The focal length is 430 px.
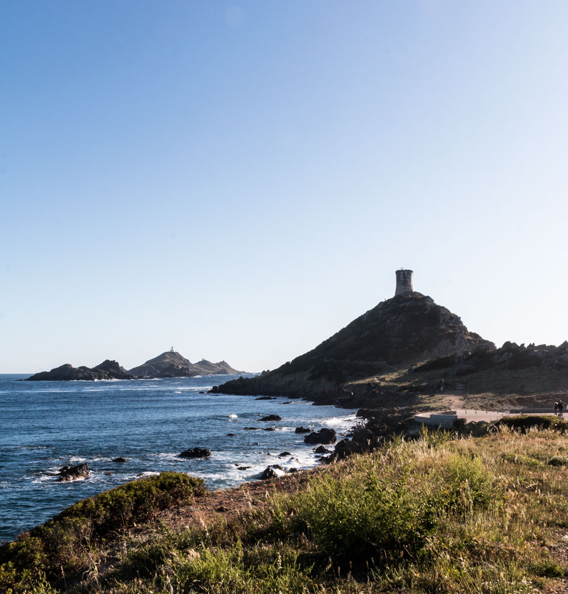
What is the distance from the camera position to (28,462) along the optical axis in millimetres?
33500

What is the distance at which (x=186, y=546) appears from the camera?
7531 millimetres

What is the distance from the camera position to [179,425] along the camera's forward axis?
55.1m

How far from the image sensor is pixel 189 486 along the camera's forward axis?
48.6ft

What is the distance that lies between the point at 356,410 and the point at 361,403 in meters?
2.13

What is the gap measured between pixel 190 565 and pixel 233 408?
75125 mm

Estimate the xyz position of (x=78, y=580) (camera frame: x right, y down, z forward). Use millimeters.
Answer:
(-4191, 5763, 8781)

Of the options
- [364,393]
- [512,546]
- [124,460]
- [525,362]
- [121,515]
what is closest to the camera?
[512,546]

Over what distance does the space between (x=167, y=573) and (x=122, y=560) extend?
1.77 m

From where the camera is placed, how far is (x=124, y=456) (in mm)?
34969

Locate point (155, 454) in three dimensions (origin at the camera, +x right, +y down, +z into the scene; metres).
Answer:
(-10.64, 13.09, 35.84)

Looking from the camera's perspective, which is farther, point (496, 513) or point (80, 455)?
point (80, 455)

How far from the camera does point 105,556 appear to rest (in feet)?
30.0

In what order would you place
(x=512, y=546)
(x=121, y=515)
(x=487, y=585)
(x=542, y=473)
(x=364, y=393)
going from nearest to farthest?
(x=487, y=585) → (x=512, y=546) → (x=542, y=473) → (x=121, y=515) → (x=364, y=393)

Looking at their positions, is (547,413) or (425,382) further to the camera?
(425,382)

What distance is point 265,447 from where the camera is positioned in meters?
39.3

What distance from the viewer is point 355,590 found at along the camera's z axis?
5027 millimetres

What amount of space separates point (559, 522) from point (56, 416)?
7228 centimetres

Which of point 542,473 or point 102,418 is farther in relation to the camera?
point 102,418

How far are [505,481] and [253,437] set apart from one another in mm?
38623

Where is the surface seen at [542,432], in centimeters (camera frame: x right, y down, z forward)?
(1028, 538, 1714)

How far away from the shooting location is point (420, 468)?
956 cm

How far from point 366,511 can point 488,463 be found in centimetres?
583
